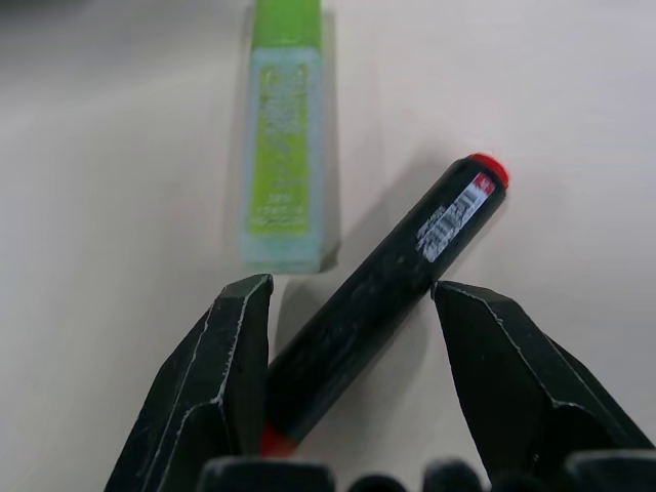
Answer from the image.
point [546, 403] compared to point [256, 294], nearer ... Point [546, 403]
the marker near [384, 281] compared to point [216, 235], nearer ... The marker near [384, 281]
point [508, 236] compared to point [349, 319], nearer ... Point [349, 319]
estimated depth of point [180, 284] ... 12.2 cm
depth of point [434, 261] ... 11.2 cm
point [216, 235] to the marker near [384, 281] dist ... 5.5 cm
